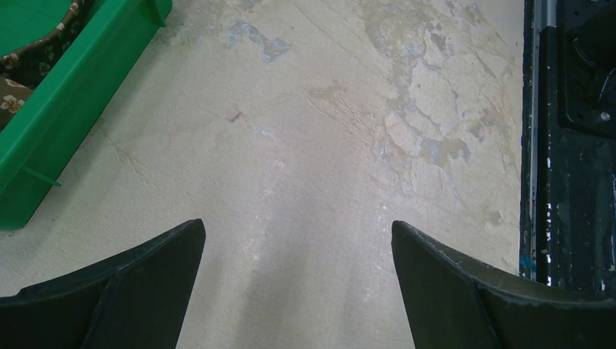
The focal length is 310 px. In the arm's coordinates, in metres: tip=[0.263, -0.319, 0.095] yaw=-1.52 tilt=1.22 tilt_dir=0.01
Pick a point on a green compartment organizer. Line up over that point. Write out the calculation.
Green compartment organizer: pixel (43, 134)
Spot straight below the gripper: (287, 253)
Offset right in the picture: about -0.141 m
Offset up in the picture: about 0.053 m
Picture right, in the arm's axes = (cos(yaw), sin(yaw)) = (cos(-1.52), sin(-1.52)) = (0.051, -0.999)
Picture up, in the arm's axes = (-sin(yaw), cos(yaw)) = (0.999, 0.051)
Move = offset right * picture right + offset up * picture up = -0.141 * (0.051, -0.999) + 0.053 * (0.999, 0.051) = (0.046, 0.144) m
New position = tip + move = (0.263, -0.319) + (0.046, 0.144) = (0.309, -0.175) m
Length of the move = sqrt(0.046^2 + 0.144^2) = 0.151 m
Lined up before moving (within 0.02 m)? 0.151 >= 0.02, so no
